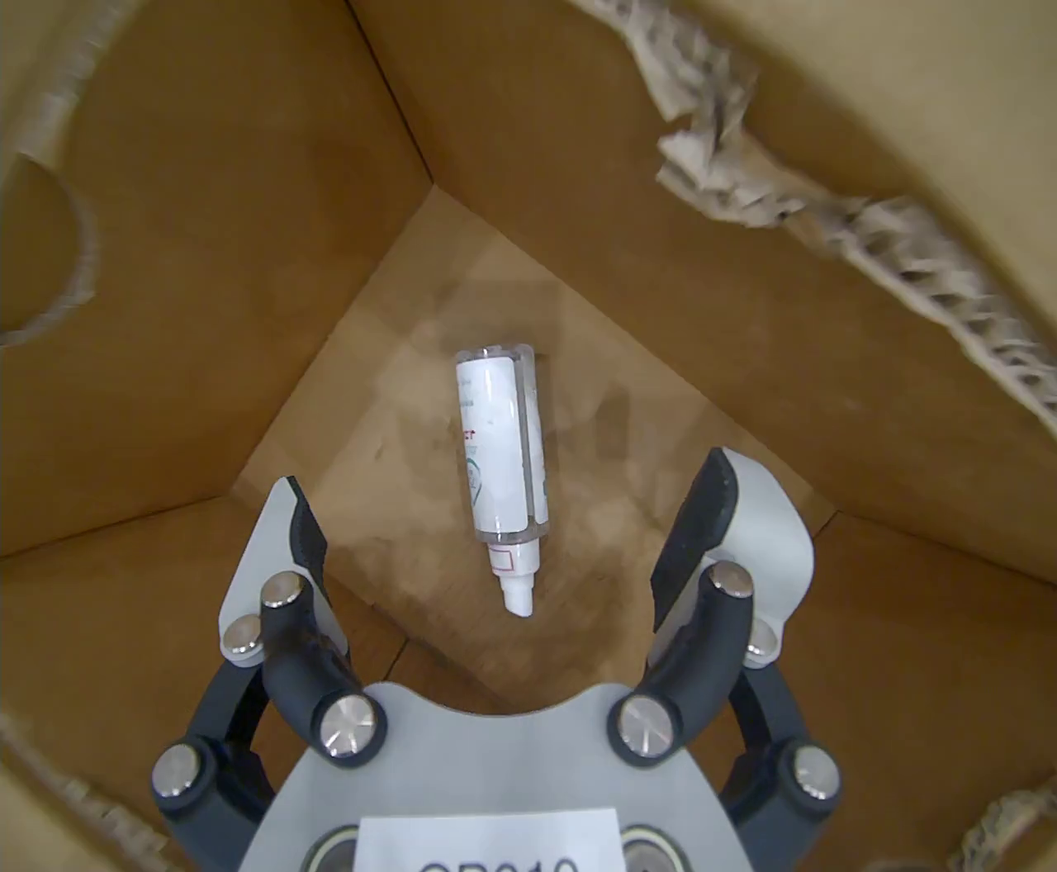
Q: Give the depth of the small bottle relative to the camera.
A: 19.2 cm
Q: Longest side of the small bottle — how long?
A: 13.8 cm
Q: Give the 3D distance separating the small bottle at (500, 464) and the box at (207, 329).
A: 13.3 cm
Q: Determine the physical width of the small bottle.
A: 3.8 cm
Q: What distance separates the box from the camera?
A: 15.3 cm
